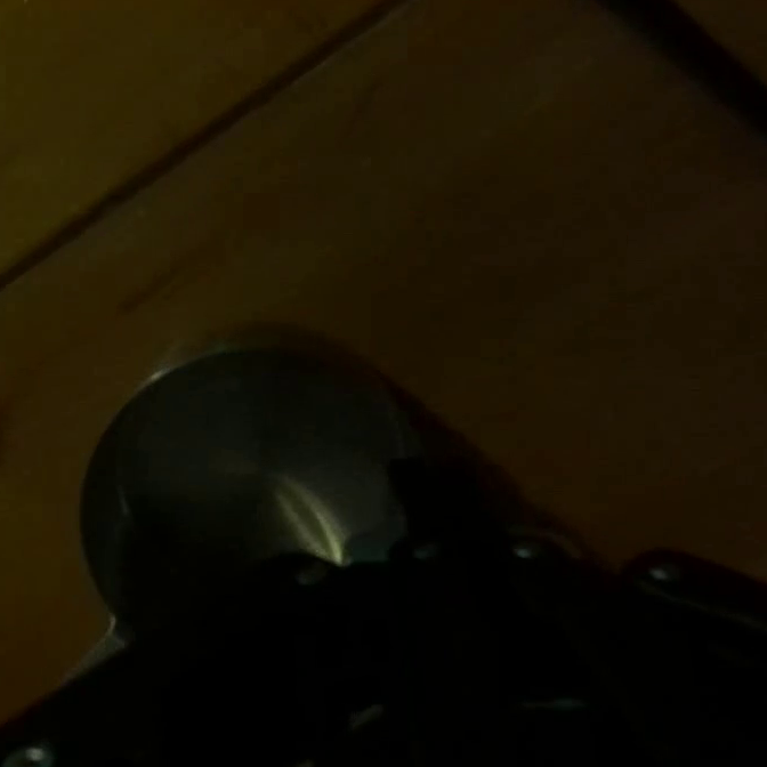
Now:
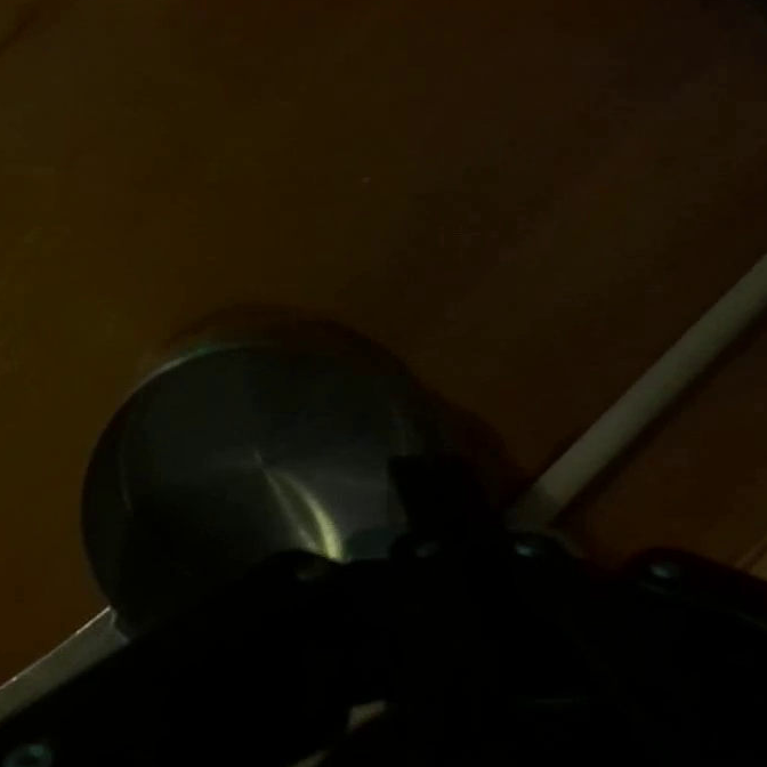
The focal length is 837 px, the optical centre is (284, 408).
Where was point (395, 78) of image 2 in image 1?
[583, 383]
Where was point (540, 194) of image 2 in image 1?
[745, 535]
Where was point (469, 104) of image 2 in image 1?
[674, 422]
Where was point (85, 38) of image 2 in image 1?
[220, 303]
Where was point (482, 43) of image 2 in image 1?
[706, 355]
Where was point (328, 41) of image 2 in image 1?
[507, 334]
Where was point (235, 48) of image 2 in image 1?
[393, 330]
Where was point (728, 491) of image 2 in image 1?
out of view
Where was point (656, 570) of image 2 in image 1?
on the gripper
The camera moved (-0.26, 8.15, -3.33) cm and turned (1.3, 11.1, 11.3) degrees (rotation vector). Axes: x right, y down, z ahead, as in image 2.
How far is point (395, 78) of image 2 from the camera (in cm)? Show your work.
Match in image 1: (583, 383)
Lens distortion: small
Without the rotation = (583, 383) rotated by (-1.3, -11.1, -11.3) degrees = (403, 363)
Shift in y = 363 − 78 = 285 px
Pixels from centre = 363 − 408 = -45 px
Depth = (focal length × move down − pixels from centre × move ahead) ÷ shift = (837 × 8.15 − (-45) × (-3.33)) ÷ 285 = (6821.55 − 149.85) ÷ 285 = 6671.7 ÷ 285 = 23.4 cm
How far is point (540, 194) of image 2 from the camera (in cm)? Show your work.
Match in image 1: (745, 535)
Lens distortion: small
Without the rotation = (745, 535) rotated by (-1.3, -11.1, -11.3) degrees = (569, 473)
Shift in y = 473 − 194 = 279 px
Pixels from centre = 473 − 408 = 65 px
Depth = (focal length × move down − pixels from centre × move ahead) ÷ shift = (837 × 8.15 − 65 × (-3.33)) ÷ 279 = (6821.55 − (-216.45)) ÷ 279 = 7038 ÷ 279 = 25.2 cm
